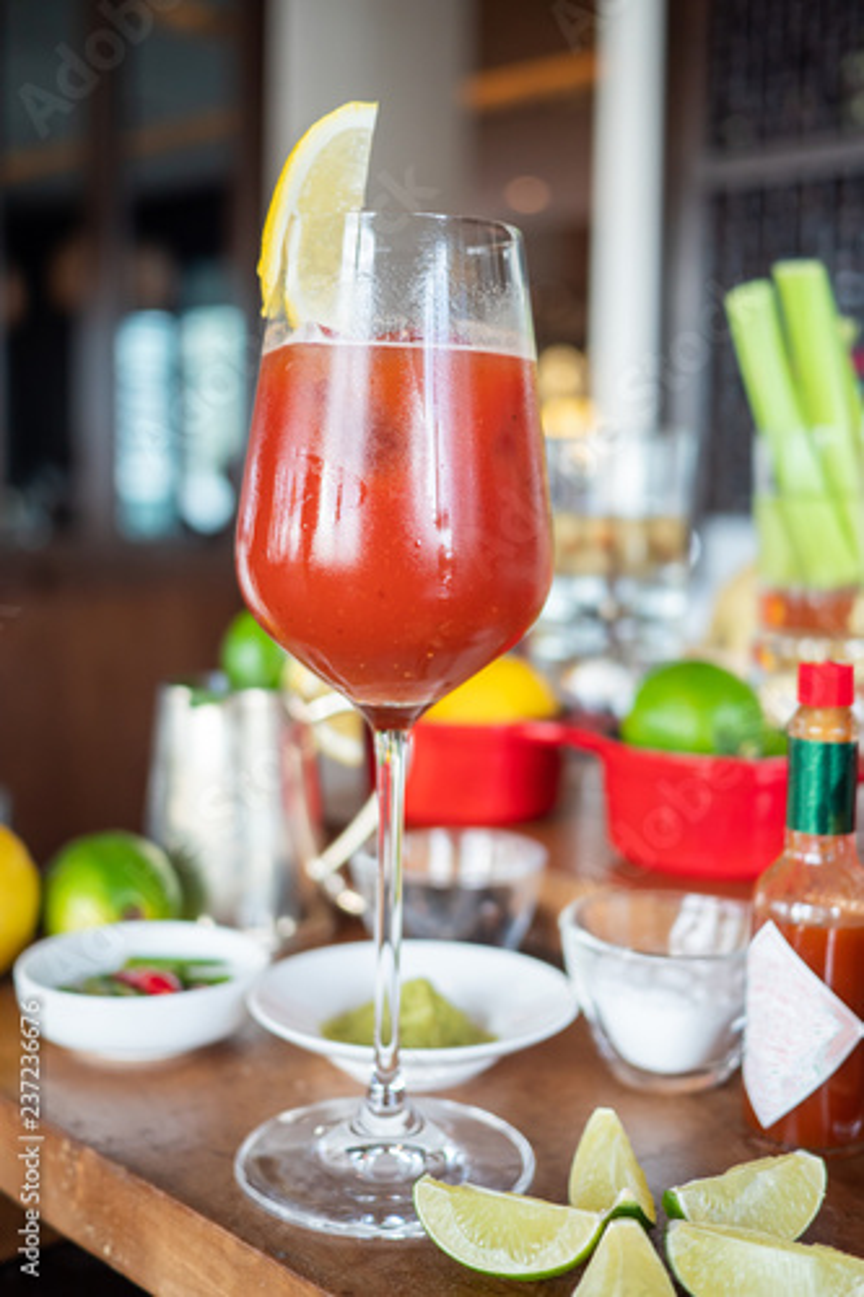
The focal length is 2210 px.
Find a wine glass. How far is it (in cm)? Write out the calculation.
Position in the image: (393, 610)
Endpoints: (369, 1233), (408, 221)
Size in pixels = √((408 - 369)² + (1233 - 221)²) = 1013 px
Real size ≈ 23.4 cm
Distance = focal length · real size / size in pixels = 2210 · 23.4 / 1013 = 51.1 cm
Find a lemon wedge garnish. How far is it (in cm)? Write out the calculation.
Position in the image: (315, 193)
Endpoints: (289, 320), (348, 105)
Size in pixels = √((348 - 289)² + (320 - 105)²) = 223 px
Real size ≈ 5.2 cm
Distance = focal length · real size / size in pixels = 2210 · 5.2 / 223 = 51.5 cm
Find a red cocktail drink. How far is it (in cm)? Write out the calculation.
Position in the image: (395, 517)
Endpoints: (390, 346), (400, 725)
Size in pixels = √((400 - 390)² + (725 - 346)²) = 379 px
Real size ≈ 8.8 cm
Distance = focal length · real size / size in pixels = 2210 · 8.8 / 379 = 51.3 cm
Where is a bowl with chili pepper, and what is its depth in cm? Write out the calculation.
Position in the image: (138, 987)
Endpoints: (19, 994), (255, 979)
Size in pixels = √((255 - 19)² + (994 - 979)²) = 236 px
Real size ≈ 6.3 cm
Distance = focal length · real size / size in pixels = 2210 · 6.3 / 236 = 59.0 cm
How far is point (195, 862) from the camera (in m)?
0.666
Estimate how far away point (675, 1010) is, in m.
0.559
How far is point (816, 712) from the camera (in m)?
0.517
